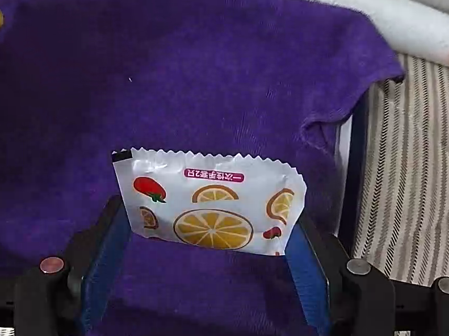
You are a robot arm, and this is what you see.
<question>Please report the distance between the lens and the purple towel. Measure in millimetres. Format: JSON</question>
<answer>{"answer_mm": 198}</answer>
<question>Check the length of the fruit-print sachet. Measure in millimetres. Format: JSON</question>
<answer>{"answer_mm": 62}</answer>
